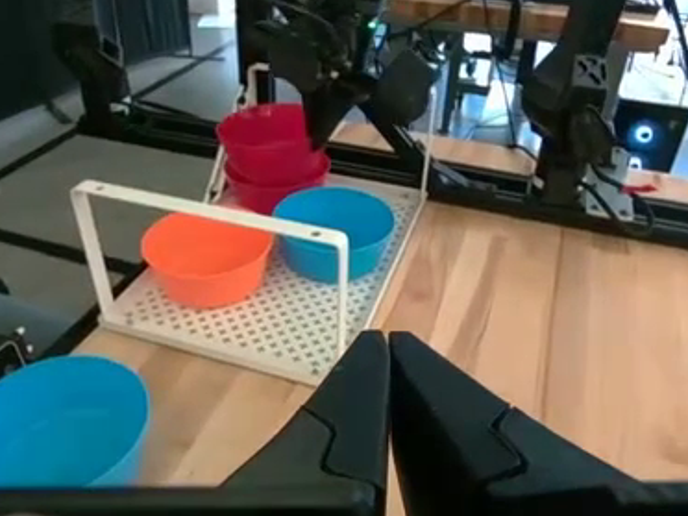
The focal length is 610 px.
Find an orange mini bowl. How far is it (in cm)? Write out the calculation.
Pixel: (204, 254)
Endpoints: (141, 250), (264, 276)
Size in pixels = √((264 − 141)² + (276 − 250)²) = 126 px
True size ≈ 11.0 cm
Depth = focal length × true size / size in pixels = 610 × 11.0 / 126 = 53.3 cm
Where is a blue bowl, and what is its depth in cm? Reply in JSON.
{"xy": [47, 433], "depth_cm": 41.8}
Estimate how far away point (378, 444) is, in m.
0.067
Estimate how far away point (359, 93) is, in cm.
53.8
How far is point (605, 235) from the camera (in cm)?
66.6
